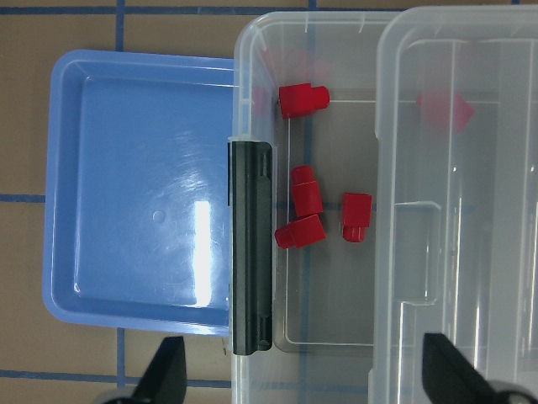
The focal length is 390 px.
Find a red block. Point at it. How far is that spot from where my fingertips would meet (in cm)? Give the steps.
Where the fingertips would meet: at (301, 343), depth ≈ 16.0 cm
Red block: at (301, 100), depth ≈ 44.9 cm
Ahead = object depth - fingertip depth = 44.9 - 16.0 = 28.9 cm
Right of the fingertips ≈ 2.2 cm
Down from the fingertips ≈ -17.6 cm
Straight-line distance = √(ahead² + right² + down²) = √(28.9² + 2.2² + (-17.6)²) = 33.9 cm
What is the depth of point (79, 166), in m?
0.497
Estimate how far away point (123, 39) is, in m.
0.488
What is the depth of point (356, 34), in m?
0.324
